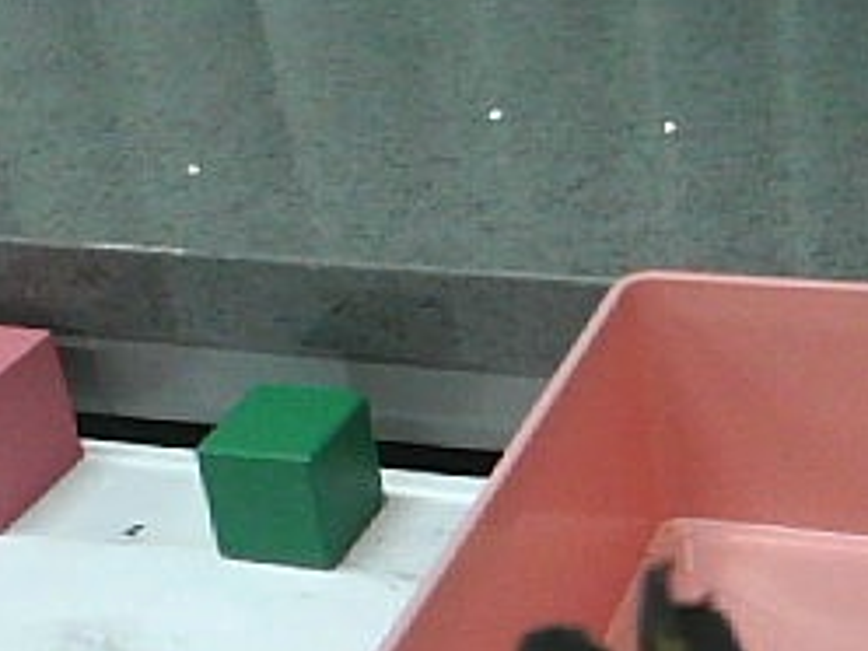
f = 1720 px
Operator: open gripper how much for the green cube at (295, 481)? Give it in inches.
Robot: 2.6 inches wide.
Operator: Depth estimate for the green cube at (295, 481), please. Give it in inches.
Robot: I'd estimate 24.6 inches.
